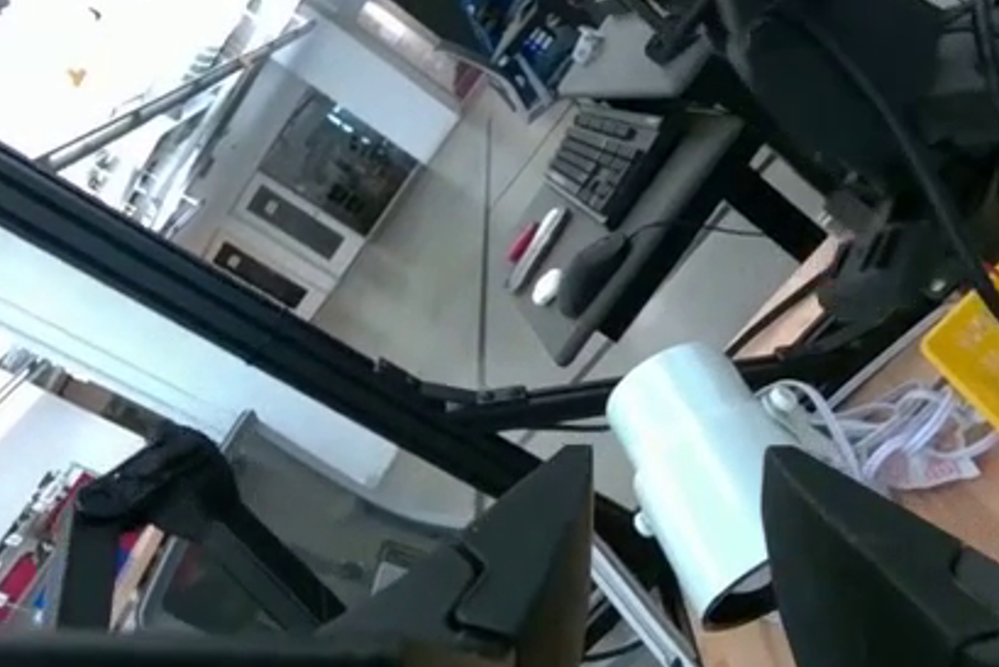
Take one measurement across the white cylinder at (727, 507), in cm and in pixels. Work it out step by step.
Physical size ≈ 17.0 cm
Edge pixels: (672, 348), (764, 611)
Apparent size = √((764 − 672)² + (611 − 348)²) = 279 px
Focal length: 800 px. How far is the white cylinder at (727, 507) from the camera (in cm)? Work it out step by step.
Depth = focal length × physical size / apparent size = 800 × 17.0 / 279 = 48.7 cm
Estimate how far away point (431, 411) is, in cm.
56.3
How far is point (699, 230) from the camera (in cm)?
93.2
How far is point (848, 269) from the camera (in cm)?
35.2
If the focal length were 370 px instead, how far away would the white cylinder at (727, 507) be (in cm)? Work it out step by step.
Depth = focal length × physical size / apparent size = 370 × 17.0 / 279 = 22.5 cm
